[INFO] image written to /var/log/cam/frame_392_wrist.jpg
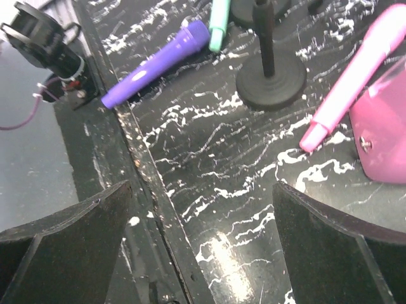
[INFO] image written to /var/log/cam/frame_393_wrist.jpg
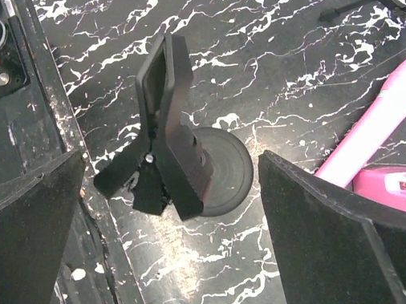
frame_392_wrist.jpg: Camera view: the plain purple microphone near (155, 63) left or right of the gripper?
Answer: Relative to the gripper, the plain purple microphone near (155, 63) is on the left.
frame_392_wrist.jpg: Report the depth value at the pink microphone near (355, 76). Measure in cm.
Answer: The range from the camera to the pink microphone near (355, 76) is 32.7 centimetres.
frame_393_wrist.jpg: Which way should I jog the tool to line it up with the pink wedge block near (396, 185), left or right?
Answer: For alignment with the pink wedge block near (396, 185), the direction of travel is right.
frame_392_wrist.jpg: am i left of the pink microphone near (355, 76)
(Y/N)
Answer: Y.
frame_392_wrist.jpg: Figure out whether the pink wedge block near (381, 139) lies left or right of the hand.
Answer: The side of the gripper that the pink wedge block near (381, 139) is on is the right.
